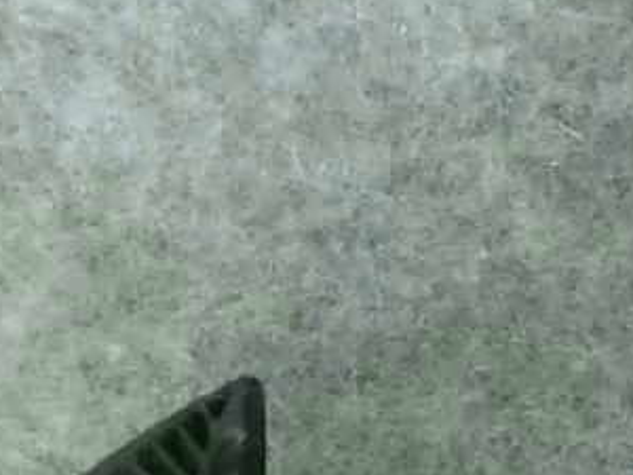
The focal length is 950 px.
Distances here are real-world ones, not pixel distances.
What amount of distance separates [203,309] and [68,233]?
0.073 feet

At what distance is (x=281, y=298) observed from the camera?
5.46 inches

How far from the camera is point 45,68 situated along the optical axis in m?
0.142

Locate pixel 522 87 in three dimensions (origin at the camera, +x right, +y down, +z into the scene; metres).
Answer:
(0.031, -0.023, 0.144)

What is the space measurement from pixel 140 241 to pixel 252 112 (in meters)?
0.025

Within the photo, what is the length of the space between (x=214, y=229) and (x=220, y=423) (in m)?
0.035

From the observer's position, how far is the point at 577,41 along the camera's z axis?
0.477 ft

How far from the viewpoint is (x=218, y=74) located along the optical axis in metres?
0.142

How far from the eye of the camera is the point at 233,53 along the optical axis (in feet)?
0.469

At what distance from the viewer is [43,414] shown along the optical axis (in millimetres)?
135

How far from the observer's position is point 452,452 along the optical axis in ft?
0.450

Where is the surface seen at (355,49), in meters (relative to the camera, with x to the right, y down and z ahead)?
(0.006, -0.028, 0.144)

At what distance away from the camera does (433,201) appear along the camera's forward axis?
141 millimetres

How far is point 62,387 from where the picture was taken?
5.35 inches

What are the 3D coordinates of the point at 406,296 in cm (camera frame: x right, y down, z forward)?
(1.3, 0.9, 14.0)

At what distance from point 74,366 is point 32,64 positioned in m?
0.045

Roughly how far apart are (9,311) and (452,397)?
0.213 feet

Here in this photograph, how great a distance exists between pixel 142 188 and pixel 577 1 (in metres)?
0.072
